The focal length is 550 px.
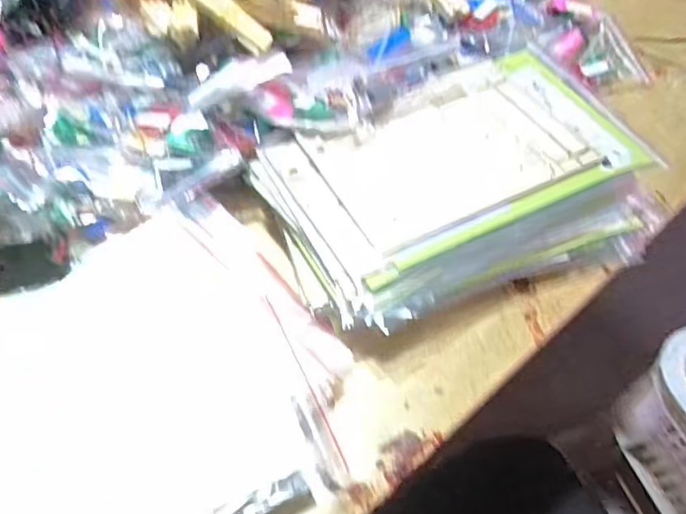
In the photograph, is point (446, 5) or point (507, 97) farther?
point (446, 5)

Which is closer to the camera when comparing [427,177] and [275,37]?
[427,177]

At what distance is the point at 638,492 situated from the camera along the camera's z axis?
0.540 m

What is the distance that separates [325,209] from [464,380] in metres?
0.140

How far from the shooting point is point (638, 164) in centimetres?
39.0

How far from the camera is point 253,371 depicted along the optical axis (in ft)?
1.136

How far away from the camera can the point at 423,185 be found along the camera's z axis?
1.229 feet

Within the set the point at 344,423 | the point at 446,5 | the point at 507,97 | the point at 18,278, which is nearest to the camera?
the point at 344,423

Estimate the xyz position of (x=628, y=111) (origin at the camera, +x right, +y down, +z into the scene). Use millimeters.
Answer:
(251, -128, 495)

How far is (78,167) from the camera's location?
15.30 inches

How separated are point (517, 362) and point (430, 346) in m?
0.055

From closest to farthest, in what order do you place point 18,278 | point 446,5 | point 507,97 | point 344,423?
point 344,423 < point 18,278 < point 507,97 < point 446,5

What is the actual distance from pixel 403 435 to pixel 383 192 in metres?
0.155

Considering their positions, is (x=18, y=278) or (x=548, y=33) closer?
(x=18, y=278)

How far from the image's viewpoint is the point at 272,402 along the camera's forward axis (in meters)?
0.338

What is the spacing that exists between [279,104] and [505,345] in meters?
0.230

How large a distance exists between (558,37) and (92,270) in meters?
0.433

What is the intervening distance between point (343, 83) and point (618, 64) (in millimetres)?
282

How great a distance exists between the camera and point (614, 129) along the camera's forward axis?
41.4 centimetres

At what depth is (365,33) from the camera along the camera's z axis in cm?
42.6

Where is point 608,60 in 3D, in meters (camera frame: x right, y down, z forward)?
(0.244, -0.181, 0.516)

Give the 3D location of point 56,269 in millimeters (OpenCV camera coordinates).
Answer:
(-198, 9, 374)

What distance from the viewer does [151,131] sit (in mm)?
393
